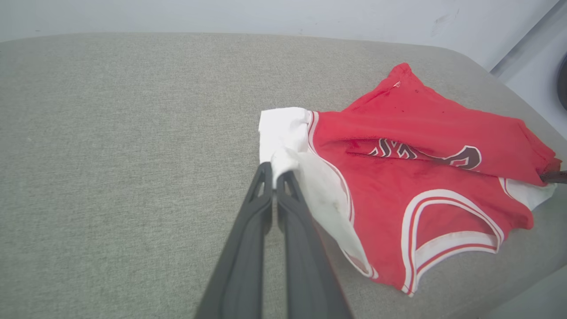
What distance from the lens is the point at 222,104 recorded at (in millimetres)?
273

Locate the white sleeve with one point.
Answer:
(283, 132)

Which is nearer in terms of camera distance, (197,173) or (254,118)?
(197,173)

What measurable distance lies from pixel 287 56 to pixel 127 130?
27.0 cm

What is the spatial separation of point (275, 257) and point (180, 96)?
219mm

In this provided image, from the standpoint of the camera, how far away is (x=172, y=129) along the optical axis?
0.784 feet

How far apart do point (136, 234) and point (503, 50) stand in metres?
1.36

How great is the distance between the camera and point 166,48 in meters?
0.34

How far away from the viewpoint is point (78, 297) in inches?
5.87

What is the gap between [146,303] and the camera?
0.16 metres

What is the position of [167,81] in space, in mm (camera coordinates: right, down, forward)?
(-153, -95, 285)

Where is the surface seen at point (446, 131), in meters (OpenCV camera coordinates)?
(0.201, -0.026, 0.260)

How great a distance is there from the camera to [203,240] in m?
0.18

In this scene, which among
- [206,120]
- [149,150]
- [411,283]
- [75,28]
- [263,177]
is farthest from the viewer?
[75,28]

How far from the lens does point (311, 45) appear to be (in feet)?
1.37

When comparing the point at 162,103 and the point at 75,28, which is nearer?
the point at 162,103

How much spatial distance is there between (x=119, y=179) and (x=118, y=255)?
2.69 inches

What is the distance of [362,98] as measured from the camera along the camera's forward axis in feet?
1.05
